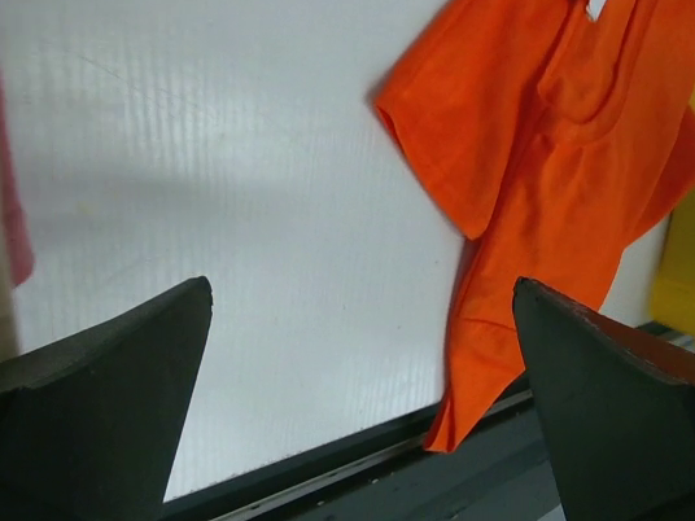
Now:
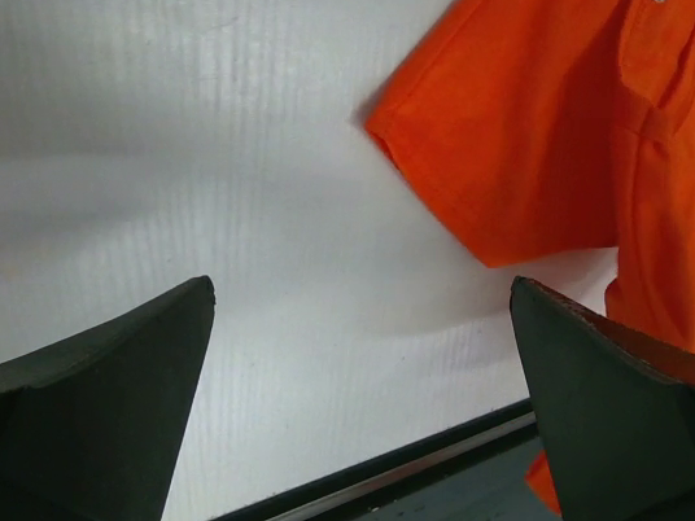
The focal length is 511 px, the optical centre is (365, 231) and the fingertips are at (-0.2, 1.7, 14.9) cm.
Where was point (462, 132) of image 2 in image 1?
[447, 119]
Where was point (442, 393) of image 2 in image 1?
[433, 362]
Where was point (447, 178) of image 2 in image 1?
[437, 157]
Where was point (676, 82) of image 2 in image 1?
[610, 87]
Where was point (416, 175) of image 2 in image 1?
[413, 152]
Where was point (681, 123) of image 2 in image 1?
[613, 125]
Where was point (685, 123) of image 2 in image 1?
[616, 125]
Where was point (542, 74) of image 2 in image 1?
[507, 76]
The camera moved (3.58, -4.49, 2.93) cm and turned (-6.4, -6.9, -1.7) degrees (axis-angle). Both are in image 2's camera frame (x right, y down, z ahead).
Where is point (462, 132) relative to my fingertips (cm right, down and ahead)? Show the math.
Same point in image 1: (447, 119)
Lens distortion: small
Without the rotation = (447, 119) rotated by (6.4, 6.9, 1.7) degrees = (520, 57)
Shift in y = 57 - 132 = -75 px
Pixels from centre = 57 - 231 = -174 px
Depth = (focal length · move down - pixels from centre · move ahead) / shift = (511 · (-4.49) - (-174) · 2.93) / (-75) = (-2294.39 - (-509.82)) / (-75) = -1784.57 / (-75) = 23.8 cm
Right of the camera = (x - centre x) · depth / focal length = (462 - 365) · 23.8 / 511 = 4.5 cm
Down from the camera = (y - centre y) · depth / focal length = (132 - 231) · 23.8 / 511 = -4.6 cm
Offset = (right, down, depth) - fingertips = (4.5, -4.6, 23.8) - (-0.2, 1.7, 14.9) = (4.7, -6.3, 8.9) cm
Is that point where the fingertips would close? no
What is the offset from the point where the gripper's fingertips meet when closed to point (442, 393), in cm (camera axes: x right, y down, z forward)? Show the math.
Same point in image 1: (433, 362)
Lens distortion: small
Without the rotation = (433, 362) rotated by (6.4, 6.9, 1.7) degrees = (492, 308)
Shift in y = 308 - 393 = -85 px
Pixels from centre = 308 - 231 = 77 px
Depth = (focal length · move down - pixels from centre · move ahead) / shift = (511 · (-4.49) - 77 · 2.93) / (-85) = (-2294.39 - 225.61) / (-85) = -2520 / (-85) = 29.6 cm
Right of the camera = (x - centre x) · depth / focal length = (442 - 365) · 29.6 / 511 = 4.5 cm
Down from the camera = (y - centre y) · depth / focal length = (393 - 231) · 29.6 / 511 = 9.4 cm
Offset = (right, down, depth) - fingertips = (4.5, 9.4, 29.6) - (-0.2, 1.7, 14.9) = (4.7, 7.7, 14.7) cm
Is that point where the fingertips would close? no
